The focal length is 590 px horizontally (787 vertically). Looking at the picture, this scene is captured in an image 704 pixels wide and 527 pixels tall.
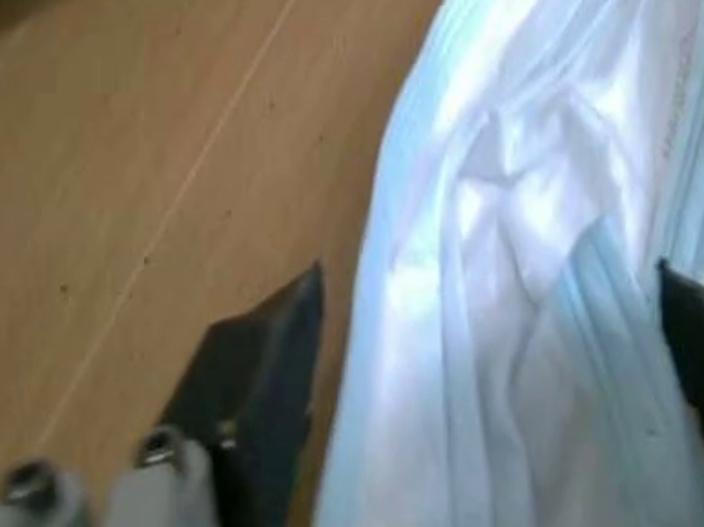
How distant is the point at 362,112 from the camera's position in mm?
207

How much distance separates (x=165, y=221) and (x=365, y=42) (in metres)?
0.09

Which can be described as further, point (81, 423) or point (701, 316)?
point (81, 423)

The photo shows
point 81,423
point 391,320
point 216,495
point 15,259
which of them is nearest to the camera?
point 216,495

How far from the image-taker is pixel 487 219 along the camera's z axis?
162mm

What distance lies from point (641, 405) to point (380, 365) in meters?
0.07

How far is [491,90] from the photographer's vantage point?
0.588 ft

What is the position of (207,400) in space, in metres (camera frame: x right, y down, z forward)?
(-0.024, 0.017, 0.102)

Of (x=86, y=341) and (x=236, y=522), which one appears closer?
(x=236, y=522)

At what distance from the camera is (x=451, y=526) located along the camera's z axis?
137 millimetres

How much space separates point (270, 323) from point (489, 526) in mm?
63

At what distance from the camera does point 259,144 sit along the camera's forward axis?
0.718 ft

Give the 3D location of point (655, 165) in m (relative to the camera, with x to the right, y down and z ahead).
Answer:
(0.082, -0.020, 0.149)

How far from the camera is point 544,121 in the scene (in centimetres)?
16.7

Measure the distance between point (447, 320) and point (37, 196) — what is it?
0.18 metres

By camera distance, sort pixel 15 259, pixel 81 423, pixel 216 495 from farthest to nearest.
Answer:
pixel 15 259, pixel 81 423, pixel 216 495

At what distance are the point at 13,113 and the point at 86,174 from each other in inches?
2.47

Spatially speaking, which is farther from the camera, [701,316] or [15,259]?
[15,259]

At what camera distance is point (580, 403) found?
0.14m

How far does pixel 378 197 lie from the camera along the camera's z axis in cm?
17.7

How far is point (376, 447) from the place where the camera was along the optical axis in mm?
150

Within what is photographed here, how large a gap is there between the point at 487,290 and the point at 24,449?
0.493ft

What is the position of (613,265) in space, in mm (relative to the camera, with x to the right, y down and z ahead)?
(66, 0, 140)
